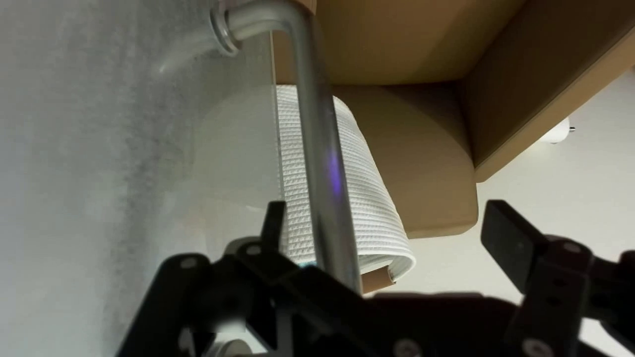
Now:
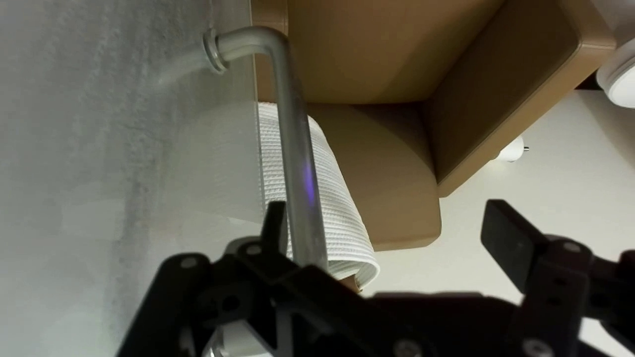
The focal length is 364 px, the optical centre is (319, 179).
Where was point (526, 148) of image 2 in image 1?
[571, 128]
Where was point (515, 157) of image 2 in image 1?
[559, 138]
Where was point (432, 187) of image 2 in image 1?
[469, 172]
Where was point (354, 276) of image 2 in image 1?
[387, 268]
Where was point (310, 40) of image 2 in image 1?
[339, 17]
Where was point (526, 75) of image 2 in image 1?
[581, 48]
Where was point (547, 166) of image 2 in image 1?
[596, 148]
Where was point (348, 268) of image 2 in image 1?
[379, 260]
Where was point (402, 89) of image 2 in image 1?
[437, 68]
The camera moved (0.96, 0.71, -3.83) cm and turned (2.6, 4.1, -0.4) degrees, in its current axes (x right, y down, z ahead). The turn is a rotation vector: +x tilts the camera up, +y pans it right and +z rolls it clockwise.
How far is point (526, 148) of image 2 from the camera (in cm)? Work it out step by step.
Match in image 1: (571, 128)
Lens distortion: small
With the camera's turn undone = (571, 128) rotated by (-2.6, -4.1, 0.4) degrees = (533, 148)
Disparity in x = 533 - 526 = 7 px, too small to triangulate
Depth: about 143.4 cm
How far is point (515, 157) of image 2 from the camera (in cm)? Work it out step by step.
Match in image 1: (559, 138)
Lens distortion: small
With the camera's turn undone = (559, 138) rotated by (-2.6, -4.1, 0.4) degrees = (523, 158)
Disparity in x = 523 - 515 = 8 px, too small to triangulate
Depth: about 137.8 cm
